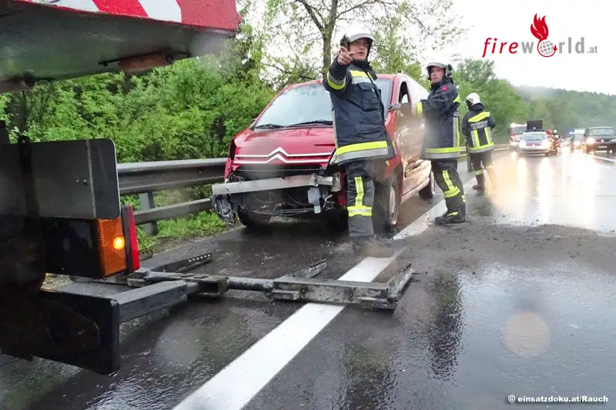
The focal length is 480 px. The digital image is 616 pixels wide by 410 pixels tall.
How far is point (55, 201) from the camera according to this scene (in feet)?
6.12

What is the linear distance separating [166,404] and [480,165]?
9.20 m

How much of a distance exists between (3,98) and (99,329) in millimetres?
3897

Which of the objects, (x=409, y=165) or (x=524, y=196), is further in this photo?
(x=524, y=196)

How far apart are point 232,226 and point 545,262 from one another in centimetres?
411

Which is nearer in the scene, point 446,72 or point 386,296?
point 386,296

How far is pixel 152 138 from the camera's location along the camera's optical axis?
890 cm

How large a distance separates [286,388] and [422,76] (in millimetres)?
15728

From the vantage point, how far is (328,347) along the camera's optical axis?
2.75 meters

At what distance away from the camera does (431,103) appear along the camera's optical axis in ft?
20.3

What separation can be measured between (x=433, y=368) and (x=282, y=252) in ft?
9.40

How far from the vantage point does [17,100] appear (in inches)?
215

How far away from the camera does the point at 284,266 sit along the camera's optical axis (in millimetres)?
4566

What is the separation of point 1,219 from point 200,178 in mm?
4960

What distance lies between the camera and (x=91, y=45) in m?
1.65

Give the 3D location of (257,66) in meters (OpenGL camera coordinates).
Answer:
(-1.37, 3.76, -12.95)

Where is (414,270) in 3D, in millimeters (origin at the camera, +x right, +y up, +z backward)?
(968, -594, -4332)

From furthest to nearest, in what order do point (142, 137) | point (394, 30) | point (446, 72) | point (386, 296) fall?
point (394, 30)
point (142, 137)
point (446, 72)
point (386, 296)

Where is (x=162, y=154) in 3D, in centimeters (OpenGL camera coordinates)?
(-274, 96, -902)

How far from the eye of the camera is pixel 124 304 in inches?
110

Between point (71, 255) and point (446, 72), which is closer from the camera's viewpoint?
point (71, 255)

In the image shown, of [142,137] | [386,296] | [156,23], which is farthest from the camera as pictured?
[142,137]

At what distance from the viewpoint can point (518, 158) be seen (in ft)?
87.9
